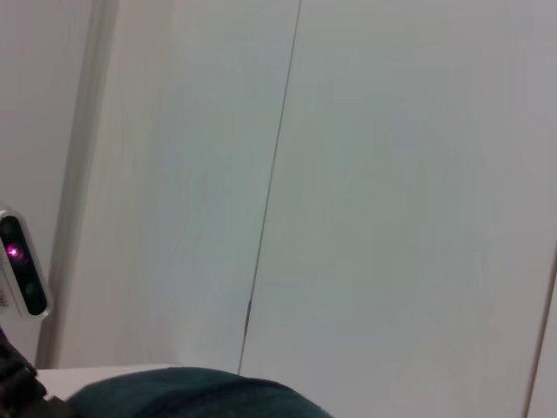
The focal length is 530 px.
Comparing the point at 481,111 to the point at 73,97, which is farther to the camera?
the point at 73,97

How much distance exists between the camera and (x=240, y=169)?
672mm

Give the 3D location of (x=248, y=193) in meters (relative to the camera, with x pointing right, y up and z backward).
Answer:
(-0.045, 0.021, -0.652)

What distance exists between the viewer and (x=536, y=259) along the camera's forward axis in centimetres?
38.7

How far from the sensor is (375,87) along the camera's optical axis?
50.5cm

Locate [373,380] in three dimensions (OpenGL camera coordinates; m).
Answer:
(0.083, -0.158, -0.491)

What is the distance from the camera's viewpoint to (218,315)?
0.68 meters

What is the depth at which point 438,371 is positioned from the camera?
1.460ft

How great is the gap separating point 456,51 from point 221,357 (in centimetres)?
45.3

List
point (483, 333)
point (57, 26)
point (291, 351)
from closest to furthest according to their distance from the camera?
point (483, 333) → point (291, 351) → point (57, 26)

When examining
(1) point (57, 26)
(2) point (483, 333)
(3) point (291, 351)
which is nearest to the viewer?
(2) point (483, 333)

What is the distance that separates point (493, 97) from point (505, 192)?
76 millimetres

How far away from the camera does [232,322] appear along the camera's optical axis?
654 millimetres

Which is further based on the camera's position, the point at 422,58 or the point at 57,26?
the point at 57,26

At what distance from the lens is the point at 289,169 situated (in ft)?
1.95

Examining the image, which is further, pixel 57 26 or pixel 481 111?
pixel 57 26

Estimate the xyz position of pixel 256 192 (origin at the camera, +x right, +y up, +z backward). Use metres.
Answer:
(-0.034, 0.022, -0.641)

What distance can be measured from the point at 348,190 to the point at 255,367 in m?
0.25

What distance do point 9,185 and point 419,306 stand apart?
1206 mm

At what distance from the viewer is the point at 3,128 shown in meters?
1.32

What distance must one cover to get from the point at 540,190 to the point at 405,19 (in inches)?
8.07

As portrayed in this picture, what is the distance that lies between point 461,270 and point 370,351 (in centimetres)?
12.2

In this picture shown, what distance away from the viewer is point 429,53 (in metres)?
0.46
